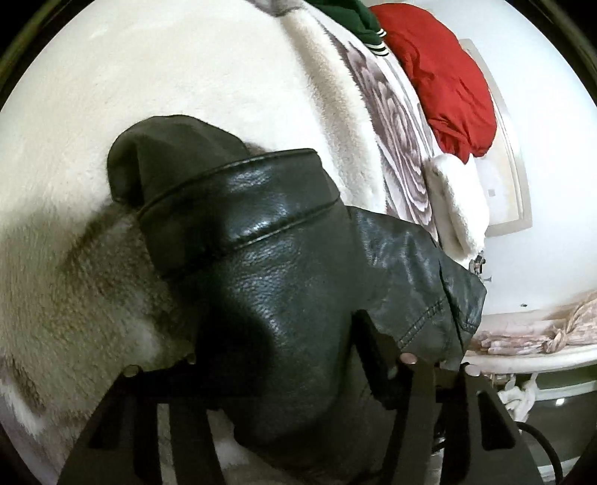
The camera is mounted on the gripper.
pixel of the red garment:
(447, 85)
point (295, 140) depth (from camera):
14 centimeters
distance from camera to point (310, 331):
8 centimeters
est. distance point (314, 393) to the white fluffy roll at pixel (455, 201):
47 centimeters
